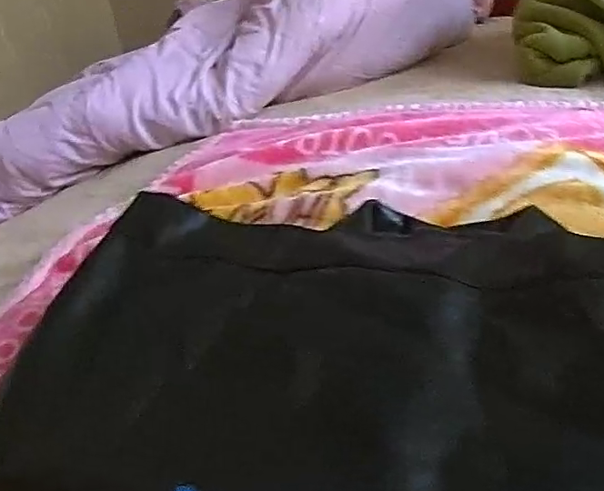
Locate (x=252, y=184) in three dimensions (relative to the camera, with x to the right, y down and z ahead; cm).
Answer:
(-5.3, -6.6, 59.4)

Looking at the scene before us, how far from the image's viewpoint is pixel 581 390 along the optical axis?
201 mm

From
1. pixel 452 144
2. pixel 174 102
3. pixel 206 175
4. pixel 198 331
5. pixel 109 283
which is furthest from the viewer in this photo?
pixel 174 102

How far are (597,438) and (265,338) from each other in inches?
6.65

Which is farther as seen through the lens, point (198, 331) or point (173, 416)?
point (198, 331)

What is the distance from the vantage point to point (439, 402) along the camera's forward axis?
223 millimetres

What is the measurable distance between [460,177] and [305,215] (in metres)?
0.144

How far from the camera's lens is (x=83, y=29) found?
2578 millimetres

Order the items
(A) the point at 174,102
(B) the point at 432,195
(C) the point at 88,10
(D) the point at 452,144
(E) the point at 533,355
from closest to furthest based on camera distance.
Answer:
(E) the point at 533,355 → (B) the point at 432,195 → (D) the point at 452,144 → (A) the point at 174,102 → (C) the point at 88,10

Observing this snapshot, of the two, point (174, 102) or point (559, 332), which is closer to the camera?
point (559, 332)

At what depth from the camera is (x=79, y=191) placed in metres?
0.879

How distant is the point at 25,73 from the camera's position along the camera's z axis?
2.293 metres

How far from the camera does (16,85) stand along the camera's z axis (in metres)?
2.253

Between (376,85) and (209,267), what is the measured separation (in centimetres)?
71.4

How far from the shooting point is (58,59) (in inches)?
96.96

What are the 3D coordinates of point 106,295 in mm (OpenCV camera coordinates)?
(-126, 28, 343)

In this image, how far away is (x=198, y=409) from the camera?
10.05 inches

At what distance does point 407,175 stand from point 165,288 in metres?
0.270

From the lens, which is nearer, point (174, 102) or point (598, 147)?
point (598, 147)

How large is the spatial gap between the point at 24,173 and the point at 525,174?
0.761 metres

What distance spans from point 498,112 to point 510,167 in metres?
0.185

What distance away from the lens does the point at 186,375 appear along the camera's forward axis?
0.904 feet

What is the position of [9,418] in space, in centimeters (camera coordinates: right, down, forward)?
(-17.2, 9.1, 28.1)
